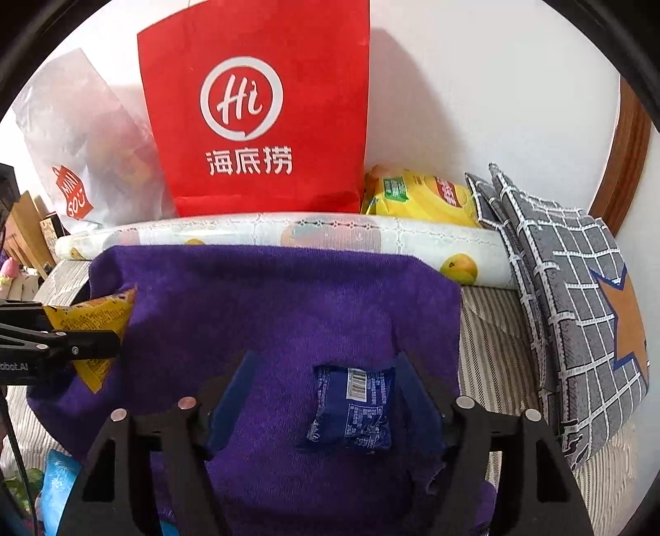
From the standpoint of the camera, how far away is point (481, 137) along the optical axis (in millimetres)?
252

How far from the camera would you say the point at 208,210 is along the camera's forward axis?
26.2 centimetres

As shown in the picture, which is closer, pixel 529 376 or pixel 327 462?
pixel 327 462

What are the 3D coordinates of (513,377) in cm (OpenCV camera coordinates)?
(15.7, 7.6, 16.0)

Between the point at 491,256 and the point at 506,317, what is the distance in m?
0.062

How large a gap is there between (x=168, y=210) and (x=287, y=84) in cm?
23.4

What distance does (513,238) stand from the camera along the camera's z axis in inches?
7.85

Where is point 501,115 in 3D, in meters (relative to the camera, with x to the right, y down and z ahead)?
(0.235, -0.228, 0.219)

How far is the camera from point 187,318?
0.193m

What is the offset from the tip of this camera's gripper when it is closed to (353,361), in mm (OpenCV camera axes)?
(17, 14, 38)

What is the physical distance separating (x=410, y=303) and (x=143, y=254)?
260mm

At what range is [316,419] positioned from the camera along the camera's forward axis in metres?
0.126

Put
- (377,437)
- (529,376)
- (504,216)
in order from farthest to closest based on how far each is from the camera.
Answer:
(504,216) → (529,376) → (377,437)

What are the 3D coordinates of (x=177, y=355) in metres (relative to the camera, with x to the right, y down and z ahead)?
(-0.116, 0.054, 0.170)

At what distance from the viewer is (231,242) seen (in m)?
0.211

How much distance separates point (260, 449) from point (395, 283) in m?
0.155

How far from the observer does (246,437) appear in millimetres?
132

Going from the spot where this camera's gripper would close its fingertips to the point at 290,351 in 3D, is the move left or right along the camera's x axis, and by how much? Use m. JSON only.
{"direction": "left", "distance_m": 0.026}

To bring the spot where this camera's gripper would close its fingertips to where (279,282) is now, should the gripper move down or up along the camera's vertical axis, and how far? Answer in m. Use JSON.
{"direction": "up", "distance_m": 0.040}

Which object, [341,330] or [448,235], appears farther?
[448,235]

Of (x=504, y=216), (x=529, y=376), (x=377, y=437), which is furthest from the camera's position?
(x=504, y=216)

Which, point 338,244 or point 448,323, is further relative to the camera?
point 338,244

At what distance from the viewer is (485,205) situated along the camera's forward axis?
25.8 centimetres

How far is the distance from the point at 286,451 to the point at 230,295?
0.444 feet

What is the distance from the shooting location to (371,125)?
0.899 ft

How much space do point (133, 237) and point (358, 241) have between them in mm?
241

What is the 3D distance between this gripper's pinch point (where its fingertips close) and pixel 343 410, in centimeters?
3.5
